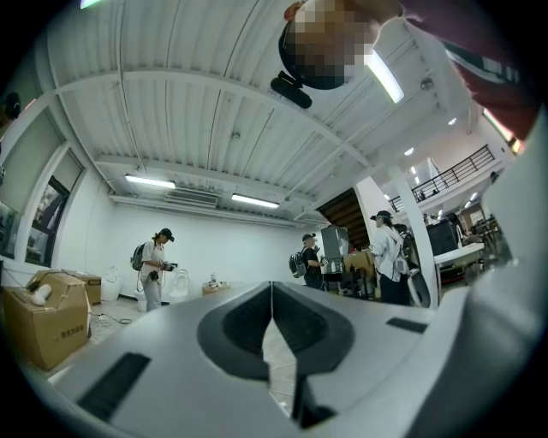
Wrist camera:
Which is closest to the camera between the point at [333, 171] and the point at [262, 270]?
the point at [333, 171]
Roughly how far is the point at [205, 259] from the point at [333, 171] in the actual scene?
Straight line: 3.70 m.
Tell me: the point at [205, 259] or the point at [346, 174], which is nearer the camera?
It looks like the point at [346, 174] is nearer.
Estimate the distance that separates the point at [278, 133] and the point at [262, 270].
~3.40 m
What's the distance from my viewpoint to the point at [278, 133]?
Looks like 1.71 m.
